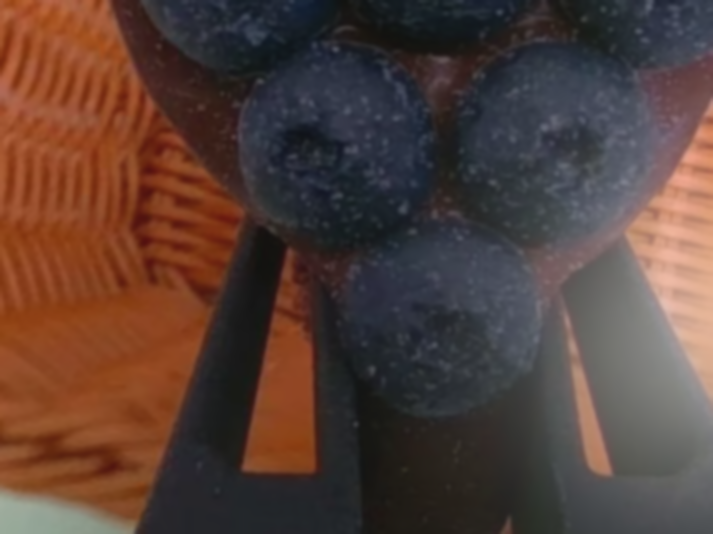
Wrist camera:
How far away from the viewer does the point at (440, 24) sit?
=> 78 mm
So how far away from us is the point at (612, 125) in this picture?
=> 78 mm
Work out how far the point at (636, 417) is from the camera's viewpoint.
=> 95 mm
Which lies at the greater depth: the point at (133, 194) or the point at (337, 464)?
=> the point at (133, 194)
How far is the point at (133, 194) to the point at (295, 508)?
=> 186 mm
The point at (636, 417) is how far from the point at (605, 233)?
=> 20 mm
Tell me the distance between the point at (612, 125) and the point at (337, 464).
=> 33 mm
